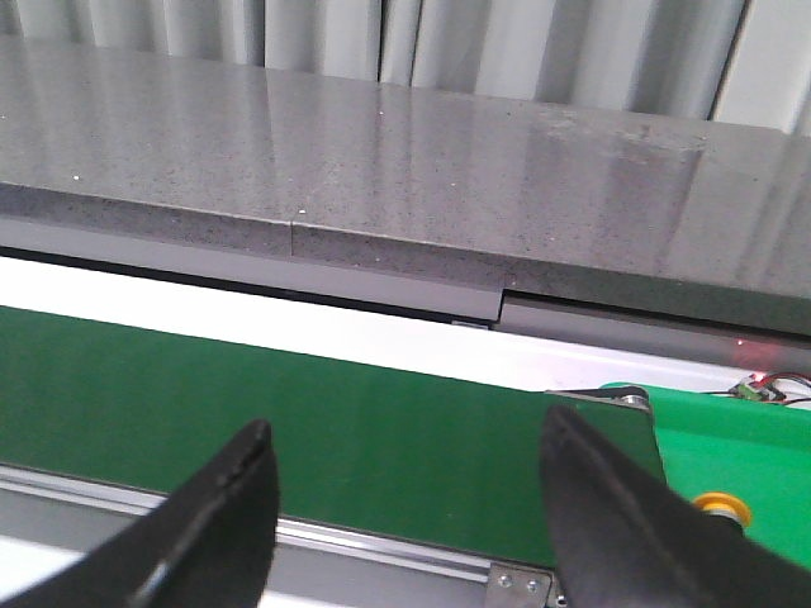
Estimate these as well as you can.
What lateral and vertical jog brings the TCP onto the line toward the silver bracket? Report lengths in metres. Leave out the unit. Count right and up as positive.
Answer: 0.059, -0.208
From the tips of the fingers, how far forward along the approach axis is the silver bracket? Report lengths in metres. Leave out the unit.
Answer: 0.174
